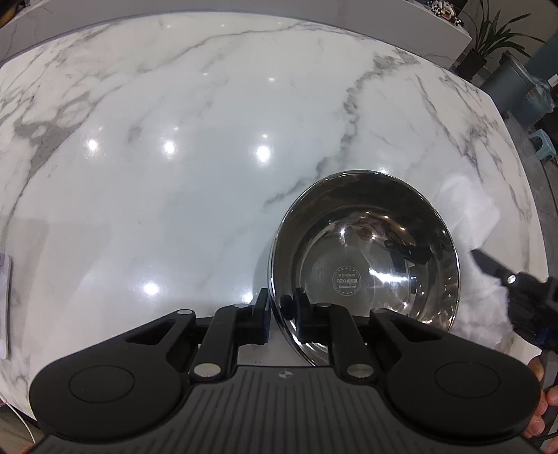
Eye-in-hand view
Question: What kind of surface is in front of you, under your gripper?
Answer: A white marble tabletop with grey veins

Question: Estimate the distance that separates the white marble table located at [174, 175] and pixel [413, 282]. I need it in mm.
Answer: 217 millimeters

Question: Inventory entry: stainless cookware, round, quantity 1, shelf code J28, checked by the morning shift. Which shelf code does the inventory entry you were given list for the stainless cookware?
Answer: The shelf code listed is J28.

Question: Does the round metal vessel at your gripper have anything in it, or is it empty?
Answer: It is empty

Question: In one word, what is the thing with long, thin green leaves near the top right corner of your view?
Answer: Plant

Question: Would you say pixel [217, 254] sits under 80 millimeters away from the camera? True or false?
Answer: False

